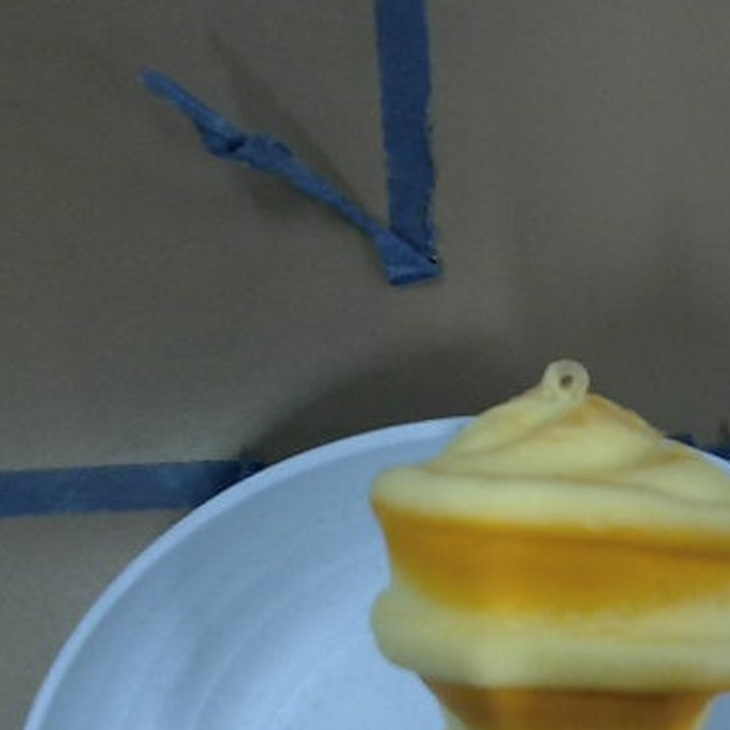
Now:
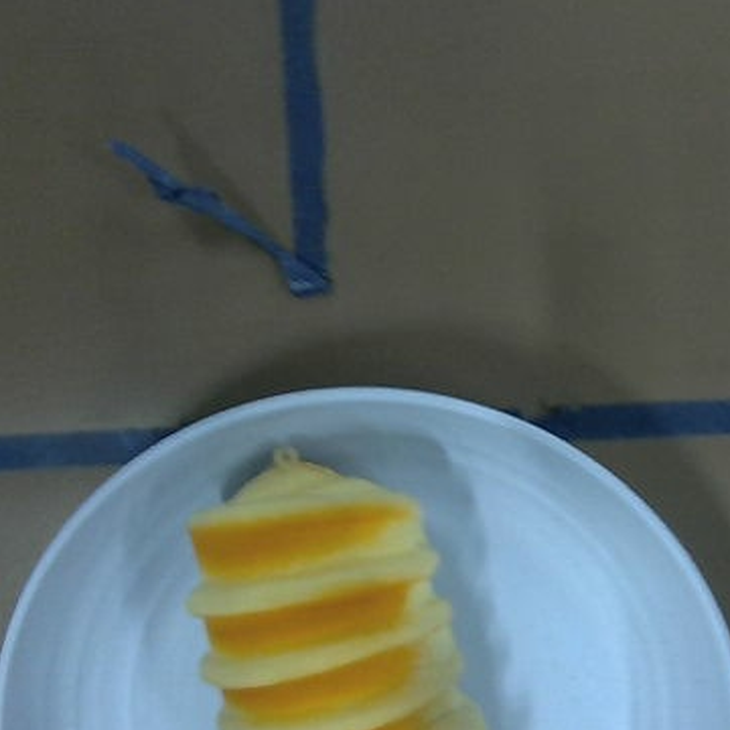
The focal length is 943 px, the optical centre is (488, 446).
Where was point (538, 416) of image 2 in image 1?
[718, 445]
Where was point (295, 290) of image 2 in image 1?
[391, 278]
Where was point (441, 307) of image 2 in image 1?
[589, 299]
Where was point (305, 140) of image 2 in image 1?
[408, 72]
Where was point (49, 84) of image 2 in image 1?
out of view
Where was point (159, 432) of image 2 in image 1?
[217, 467]
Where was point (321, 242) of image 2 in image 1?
[429, 212]
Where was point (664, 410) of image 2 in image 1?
out of view
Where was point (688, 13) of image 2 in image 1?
out of view
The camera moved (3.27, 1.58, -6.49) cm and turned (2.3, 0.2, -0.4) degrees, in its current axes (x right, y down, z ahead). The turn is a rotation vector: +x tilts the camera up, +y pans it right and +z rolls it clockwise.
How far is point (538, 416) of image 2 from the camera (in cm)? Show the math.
Match in image 1: (718, 445)
Lens distortion: small
With the camera's turn undone = (718, 445) rotated by (-2.3, -0.2, 0.4) degrees = (715, 484)
Shift in x = 715 − 538 = 177 px
Pixels from centre = 715 − 488 = 227 px
Depth = (focal length × move right − pixels from centre × move ahead) ÷ shift = (943 × 3.27 − 227 × (-6.49)) ÷ 177 = (3083.61 − (-1473.23)) ÷ 177 = 4556.84 ÷ 177 = 25.7 cm
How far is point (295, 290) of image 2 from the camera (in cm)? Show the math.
Match in image 1: (391, 278)
Lens distortion: small
With the camera's turn undone = (391, 278) rotated by (-2.3, -0.2, 0.4) degrees = (389, 316)
Shift in x = 389 − 295 = 94 px
Pixels from centre = 389 − 488 = -99 px
Depth = (focal length × move right − pixels from centre × move ahead) ÷ shift = (943 × 3.27 − (-99) × (-6.49)) ÷ 94 = (3083.61 − 642.51) ÷ 94 = 2441.1 ÷ 94 = 26.0 cm
